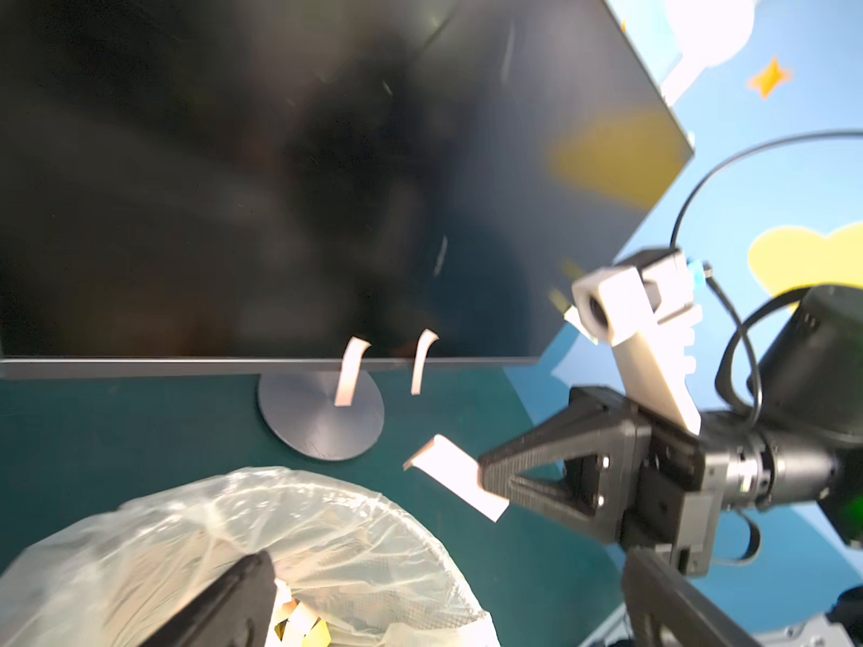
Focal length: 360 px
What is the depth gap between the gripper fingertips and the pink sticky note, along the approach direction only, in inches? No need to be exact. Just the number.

3

